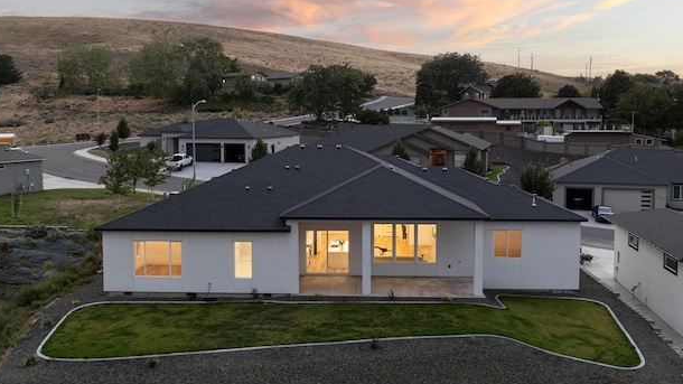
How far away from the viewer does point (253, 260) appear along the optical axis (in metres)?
21.2

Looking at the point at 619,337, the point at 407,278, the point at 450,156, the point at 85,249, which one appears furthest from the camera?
the point at 450,156

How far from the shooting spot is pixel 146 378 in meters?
15.1

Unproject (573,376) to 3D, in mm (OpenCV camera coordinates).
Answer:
(6197, 4927, 15268)

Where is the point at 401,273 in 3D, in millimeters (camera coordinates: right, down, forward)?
(2467, 3365, 23568)

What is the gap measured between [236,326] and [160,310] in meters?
3.44

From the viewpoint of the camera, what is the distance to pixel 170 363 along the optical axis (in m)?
15.8

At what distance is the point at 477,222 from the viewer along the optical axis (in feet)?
68.2

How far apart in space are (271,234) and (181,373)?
22.8 ft

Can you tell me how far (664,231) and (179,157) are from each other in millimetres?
47152

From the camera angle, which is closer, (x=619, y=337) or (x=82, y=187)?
(x=619, y=337)

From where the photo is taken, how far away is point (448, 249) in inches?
925

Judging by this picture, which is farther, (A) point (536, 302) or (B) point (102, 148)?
(B) point (102, 148)

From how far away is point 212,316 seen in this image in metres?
19.4

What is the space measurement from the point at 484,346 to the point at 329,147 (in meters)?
15.4

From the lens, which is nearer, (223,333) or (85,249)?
(223,333)

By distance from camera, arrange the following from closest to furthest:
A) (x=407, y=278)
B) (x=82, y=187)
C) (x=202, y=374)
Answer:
(x=202, y=374) → (x=407, y=278) → (x=82, y=187)

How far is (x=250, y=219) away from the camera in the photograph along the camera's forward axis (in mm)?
21510

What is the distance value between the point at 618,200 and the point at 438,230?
27.1 metres

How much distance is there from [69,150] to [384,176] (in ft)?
193

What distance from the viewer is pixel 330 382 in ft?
48.3

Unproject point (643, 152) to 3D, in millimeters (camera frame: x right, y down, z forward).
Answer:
(26311, -3417, 49844)

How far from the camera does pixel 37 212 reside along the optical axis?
34.6 m
